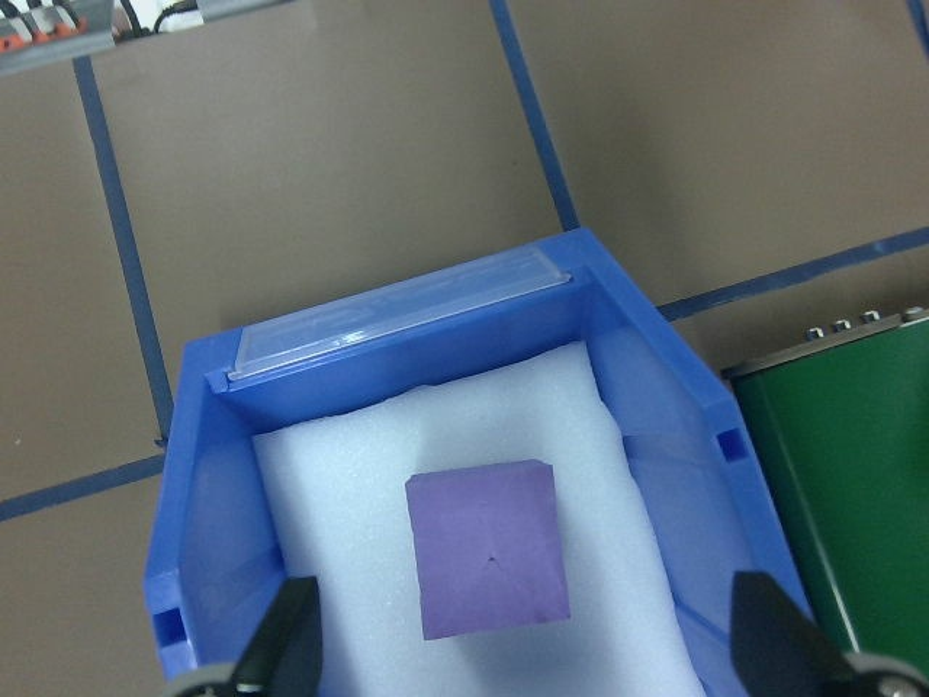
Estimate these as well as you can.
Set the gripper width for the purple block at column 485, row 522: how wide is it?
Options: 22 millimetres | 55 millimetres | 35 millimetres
55 millimetres
